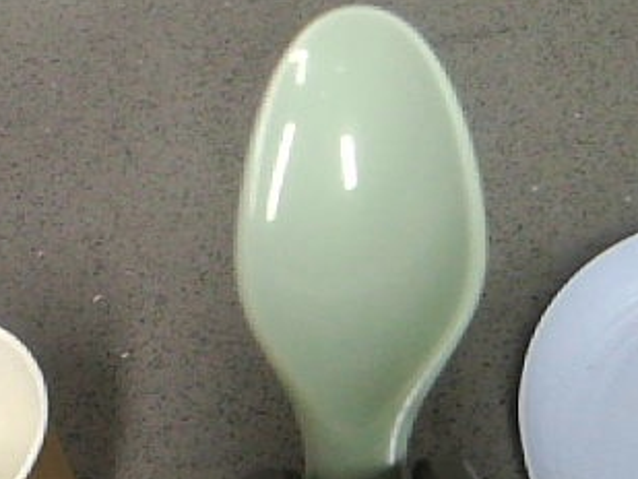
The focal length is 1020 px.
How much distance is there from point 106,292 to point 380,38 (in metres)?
0.380

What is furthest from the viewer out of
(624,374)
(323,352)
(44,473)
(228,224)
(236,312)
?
(228,224)

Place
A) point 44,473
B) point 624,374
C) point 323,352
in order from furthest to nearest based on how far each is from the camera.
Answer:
1. point 624,374
2. point 44,473
3. point 323,352

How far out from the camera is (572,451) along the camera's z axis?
414 mm

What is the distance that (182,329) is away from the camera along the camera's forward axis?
0.484m

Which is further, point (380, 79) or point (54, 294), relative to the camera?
point (54, 294)

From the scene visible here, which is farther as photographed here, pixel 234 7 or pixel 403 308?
pixel 234 7

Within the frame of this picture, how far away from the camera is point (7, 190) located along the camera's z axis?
54.8 centimetres

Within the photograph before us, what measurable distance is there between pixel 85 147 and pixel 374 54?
0.445m

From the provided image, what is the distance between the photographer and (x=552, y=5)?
1.987ft

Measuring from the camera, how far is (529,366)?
0.423 meters

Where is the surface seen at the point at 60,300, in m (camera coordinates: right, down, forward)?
(-0.126, 0.030, 0.500)

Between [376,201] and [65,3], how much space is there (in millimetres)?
551

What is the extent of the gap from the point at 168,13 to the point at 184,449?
0.968 feet

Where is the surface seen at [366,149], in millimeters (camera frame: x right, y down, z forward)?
(6, -12, 135)

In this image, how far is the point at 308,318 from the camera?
126mm

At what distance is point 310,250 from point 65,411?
0.360m

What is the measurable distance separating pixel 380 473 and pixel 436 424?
1.077 feet

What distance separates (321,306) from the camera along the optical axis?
0.127 metres

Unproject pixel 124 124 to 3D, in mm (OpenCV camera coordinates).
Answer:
(-108, -64, 572)

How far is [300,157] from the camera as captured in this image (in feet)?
0.439

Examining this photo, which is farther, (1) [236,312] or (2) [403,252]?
(1) [236,312]

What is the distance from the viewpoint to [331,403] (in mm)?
123
